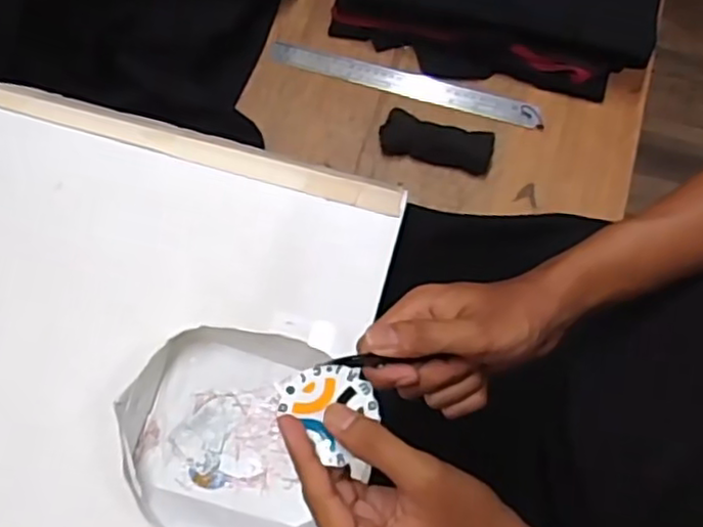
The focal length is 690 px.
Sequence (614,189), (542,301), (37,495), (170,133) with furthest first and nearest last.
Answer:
(614,189)
(170,133)
(37,495)
(542,301)

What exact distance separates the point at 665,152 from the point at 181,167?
4.298 ft

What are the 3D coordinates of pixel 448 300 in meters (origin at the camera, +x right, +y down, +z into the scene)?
(0.060, 0.022, 0.417)

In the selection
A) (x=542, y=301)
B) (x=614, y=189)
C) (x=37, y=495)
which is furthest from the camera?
(x=614, y=189)

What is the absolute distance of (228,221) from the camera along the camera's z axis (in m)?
0.61

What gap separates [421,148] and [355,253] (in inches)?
9.01

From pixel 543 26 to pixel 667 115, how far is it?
1009mm

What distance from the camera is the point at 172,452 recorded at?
56.5 cm

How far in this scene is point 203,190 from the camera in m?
0.62

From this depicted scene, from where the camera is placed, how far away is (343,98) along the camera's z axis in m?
0.81

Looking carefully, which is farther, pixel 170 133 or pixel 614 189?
pixel 614 189

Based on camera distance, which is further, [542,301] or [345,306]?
[345,306]

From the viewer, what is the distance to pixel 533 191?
77.7cm

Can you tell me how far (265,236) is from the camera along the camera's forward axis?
0.61 meters

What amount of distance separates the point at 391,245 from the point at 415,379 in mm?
210

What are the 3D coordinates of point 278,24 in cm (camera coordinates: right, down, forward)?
(-8.9, -29.9, 85.3)

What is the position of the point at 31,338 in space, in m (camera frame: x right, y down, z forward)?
(-0.273, 0.063, 0.597)

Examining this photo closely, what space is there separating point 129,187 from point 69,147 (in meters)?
0.07

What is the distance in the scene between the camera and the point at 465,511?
13.95 inches

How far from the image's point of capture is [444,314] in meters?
0.41

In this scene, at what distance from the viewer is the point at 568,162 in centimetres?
78.7

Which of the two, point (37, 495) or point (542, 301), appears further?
point (37, 495)

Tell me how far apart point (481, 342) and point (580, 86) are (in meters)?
0.50
